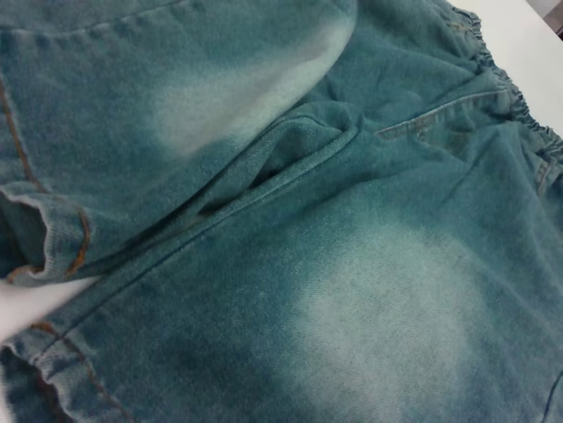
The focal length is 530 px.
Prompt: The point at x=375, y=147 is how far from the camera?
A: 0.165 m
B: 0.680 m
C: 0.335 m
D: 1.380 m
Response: C: 0.335 m

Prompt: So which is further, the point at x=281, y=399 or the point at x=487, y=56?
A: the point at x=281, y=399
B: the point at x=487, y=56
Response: B: the point at x=487, y=56

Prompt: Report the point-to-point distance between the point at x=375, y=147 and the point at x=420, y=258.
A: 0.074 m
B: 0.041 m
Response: A: 0.074 m

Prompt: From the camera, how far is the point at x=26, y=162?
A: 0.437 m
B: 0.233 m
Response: B: 0.233 m

